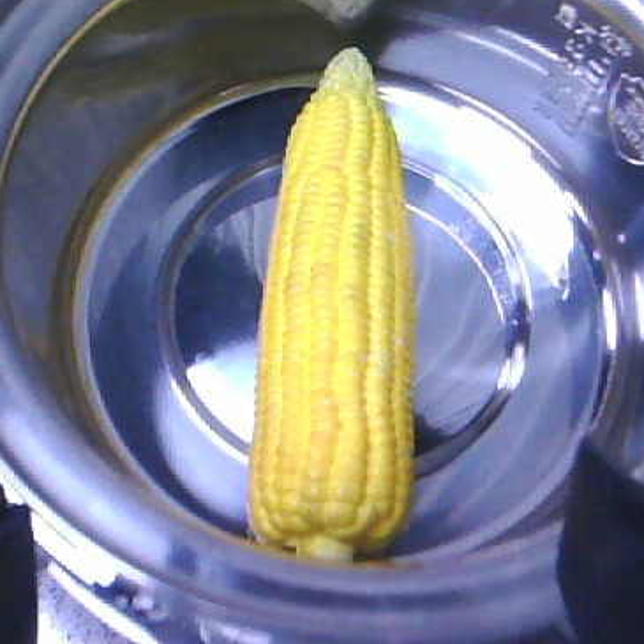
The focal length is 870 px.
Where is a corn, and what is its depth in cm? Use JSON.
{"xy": [330, 443], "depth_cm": 23.4}
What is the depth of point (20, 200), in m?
0.251
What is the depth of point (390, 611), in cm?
19.0
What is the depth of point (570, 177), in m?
0.293
